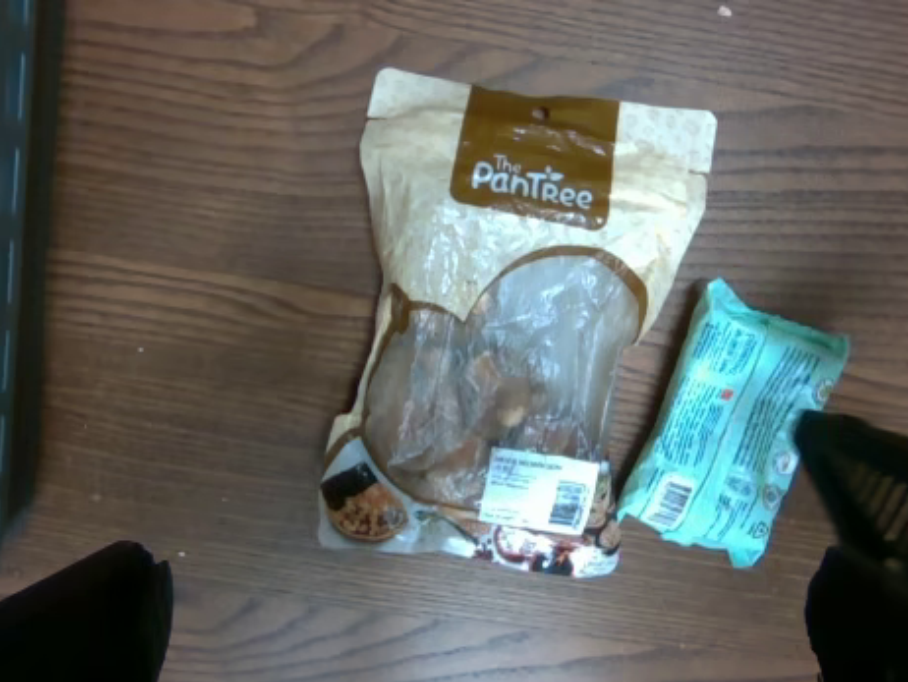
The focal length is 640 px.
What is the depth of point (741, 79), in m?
0.307
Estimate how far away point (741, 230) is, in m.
0.315
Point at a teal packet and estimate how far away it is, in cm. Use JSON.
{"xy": [732, 433], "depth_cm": 30.0}
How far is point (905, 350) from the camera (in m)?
0.325
